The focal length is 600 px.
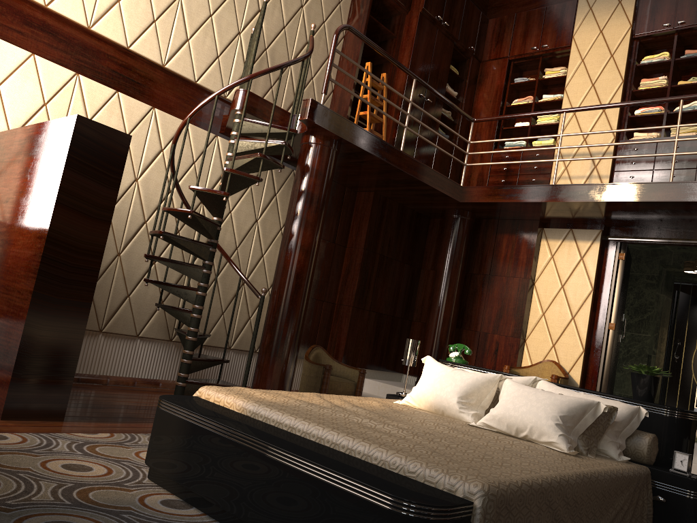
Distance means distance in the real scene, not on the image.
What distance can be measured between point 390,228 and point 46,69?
3615 millimetres

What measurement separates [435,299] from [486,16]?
3915 mm

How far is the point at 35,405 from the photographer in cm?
302

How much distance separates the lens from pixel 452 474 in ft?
5.92

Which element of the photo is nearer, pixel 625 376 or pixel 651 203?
pixel 651 203

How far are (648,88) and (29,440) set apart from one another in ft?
19.8

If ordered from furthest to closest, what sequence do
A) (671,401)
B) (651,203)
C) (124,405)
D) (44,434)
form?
(671,401)
(651,203)
(124,405)
(44,434)

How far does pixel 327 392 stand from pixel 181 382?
52.6 inches

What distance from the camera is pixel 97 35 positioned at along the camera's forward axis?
4372 millimetres

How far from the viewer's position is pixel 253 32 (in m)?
5.18

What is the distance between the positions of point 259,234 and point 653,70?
428 centimetres

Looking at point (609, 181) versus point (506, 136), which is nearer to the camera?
point (609, 181)

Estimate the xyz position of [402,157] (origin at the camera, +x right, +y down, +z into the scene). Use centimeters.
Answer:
(48, -92, 533)

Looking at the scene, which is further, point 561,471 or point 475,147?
point 475,147

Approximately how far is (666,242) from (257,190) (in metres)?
3.76

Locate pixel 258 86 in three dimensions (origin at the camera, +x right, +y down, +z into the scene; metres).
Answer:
(-0.80, -1.57, 5.42)

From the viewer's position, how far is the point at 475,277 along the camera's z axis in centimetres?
651

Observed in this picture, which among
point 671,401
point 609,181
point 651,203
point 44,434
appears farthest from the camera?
point 671,401

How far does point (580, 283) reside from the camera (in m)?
5.83

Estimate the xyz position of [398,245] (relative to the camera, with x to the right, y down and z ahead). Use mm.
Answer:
(551, -176, 6651)

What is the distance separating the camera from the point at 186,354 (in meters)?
4.39

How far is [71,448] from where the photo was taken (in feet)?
8.63

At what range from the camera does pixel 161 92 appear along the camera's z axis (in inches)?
190
